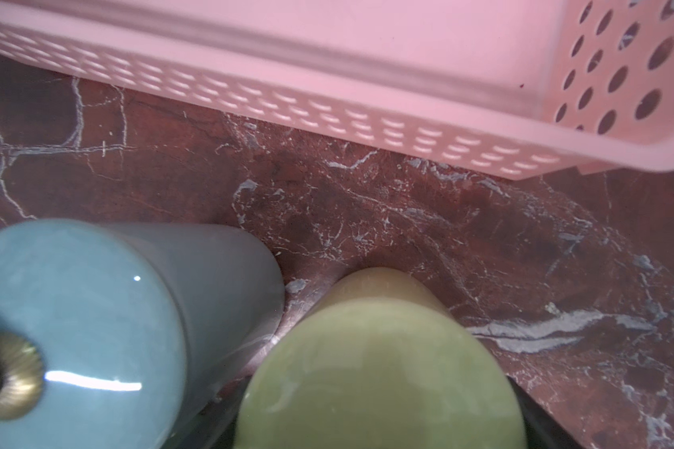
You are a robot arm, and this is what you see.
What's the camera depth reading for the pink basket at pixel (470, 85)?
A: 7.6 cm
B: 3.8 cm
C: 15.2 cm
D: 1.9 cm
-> C
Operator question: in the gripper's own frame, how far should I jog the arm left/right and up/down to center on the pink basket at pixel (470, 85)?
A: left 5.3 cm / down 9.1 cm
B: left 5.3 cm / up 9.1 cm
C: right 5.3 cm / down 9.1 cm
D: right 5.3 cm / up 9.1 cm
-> D
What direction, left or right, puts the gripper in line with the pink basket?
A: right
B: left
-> A
